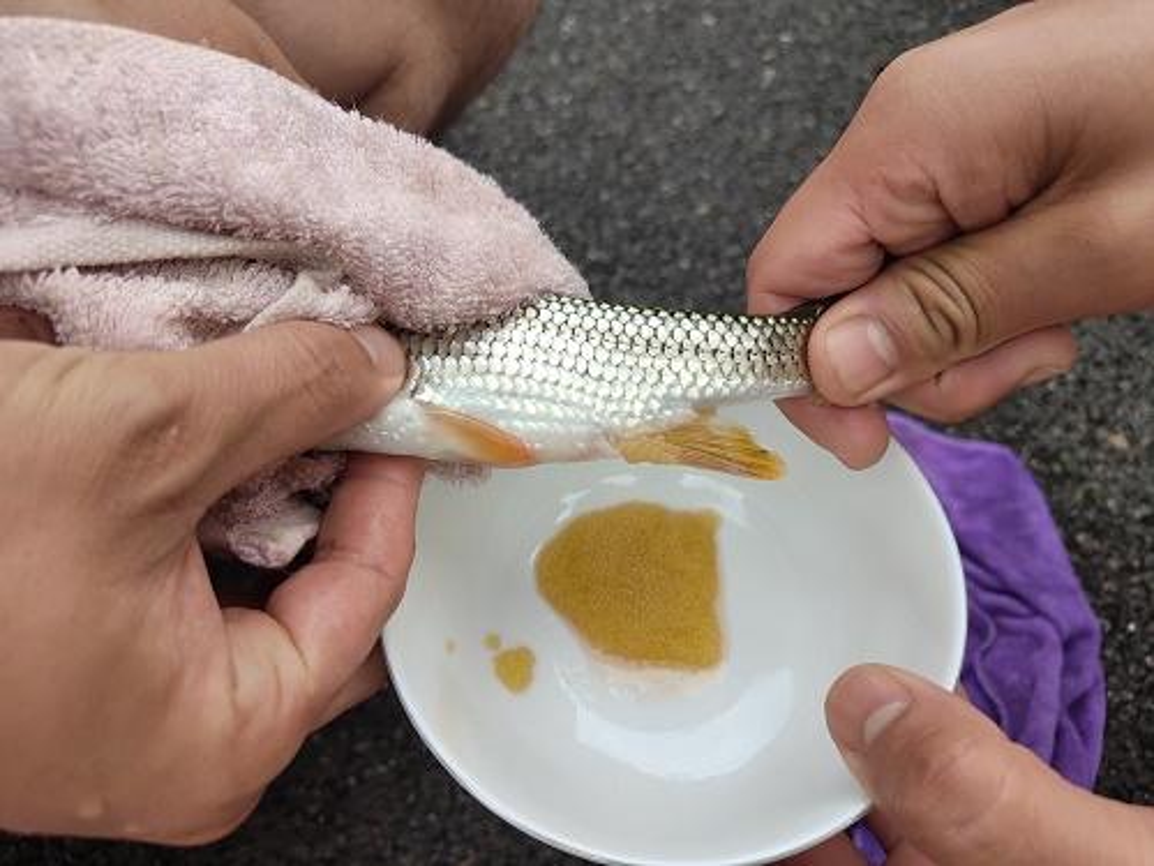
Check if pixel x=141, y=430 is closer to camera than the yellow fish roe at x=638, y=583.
Yep.
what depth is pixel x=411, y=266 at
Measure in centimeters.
32.0 centimeters from the camera.
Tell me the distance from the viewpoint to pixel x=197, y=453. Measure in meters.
It's roughly 0.277 meters from the lens.
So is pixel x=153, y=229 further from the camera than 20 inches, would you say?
Nope.
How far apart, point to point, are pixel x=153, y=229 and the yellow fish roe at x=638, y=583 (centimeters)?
Estimated: 13.8 centimeters.
